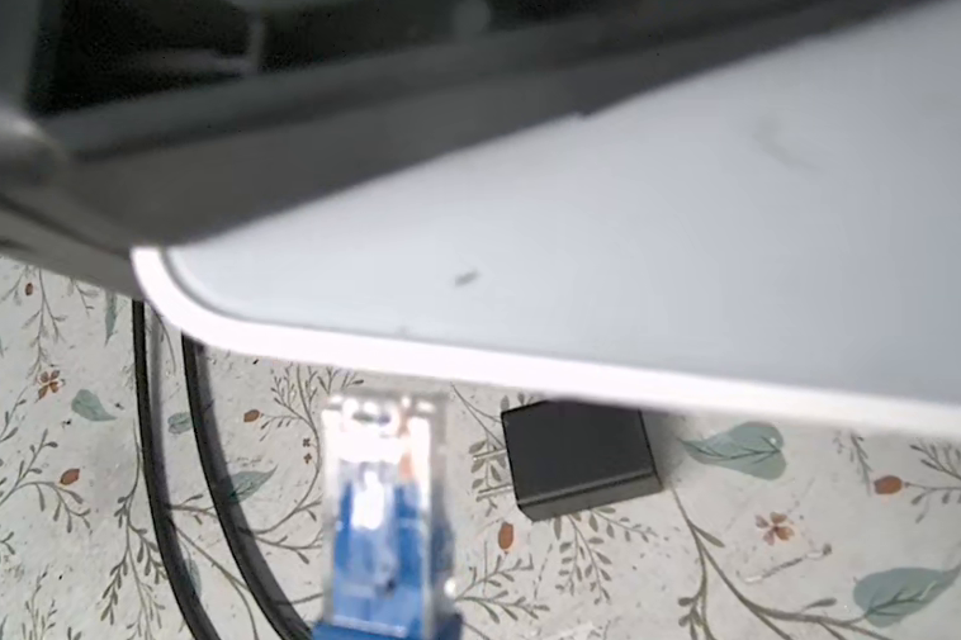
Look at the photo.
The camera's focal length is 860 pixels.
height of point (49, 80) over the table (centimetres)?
Its height is 28.7 centimetres.
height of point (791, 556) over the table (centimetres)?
Its height is 0.0 centimetres.
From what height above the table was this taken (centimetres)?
It's 31.9 centimetres up.
